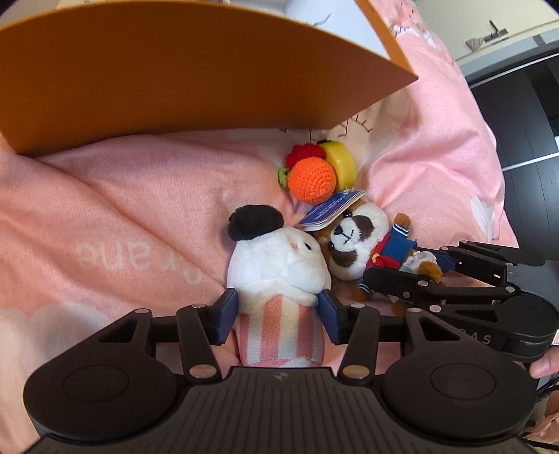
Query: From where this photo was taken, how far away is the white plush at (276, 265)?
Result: 14.8 centimetres from the camera.
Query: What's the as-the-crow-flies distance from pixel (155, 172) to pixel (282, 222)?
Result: Around 9.6 centimetres, point to point.
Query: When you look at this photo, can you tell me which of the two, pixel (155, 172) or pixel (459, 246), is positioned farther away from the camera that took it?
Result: Pixel (459, 246) is deeper.
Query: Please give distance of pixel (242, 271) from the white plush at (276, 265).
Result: Estimated: 2.1 centimetres.
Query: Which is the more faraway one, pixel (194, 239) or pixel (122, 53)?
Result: Pixel (194, 239).
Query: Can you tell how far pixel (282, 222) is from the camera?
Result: 17.5 centimetres from the camera.
